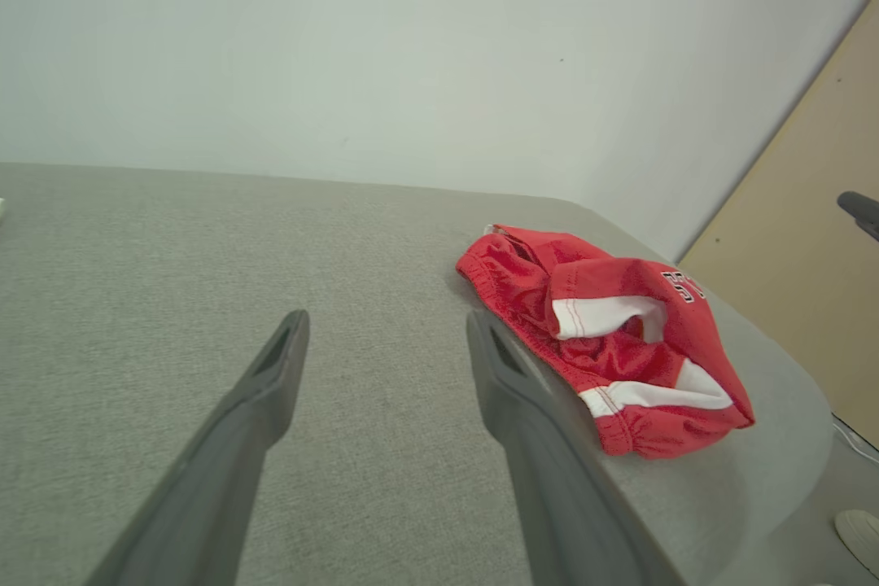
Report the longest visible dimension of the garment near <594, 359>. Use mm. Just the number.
189

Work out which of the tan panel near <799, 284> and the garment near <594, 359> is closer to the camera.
garment

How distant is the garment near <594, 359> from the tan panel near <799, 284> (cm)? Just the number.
126.5

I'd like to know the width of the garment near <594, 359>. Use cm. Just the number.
10.7

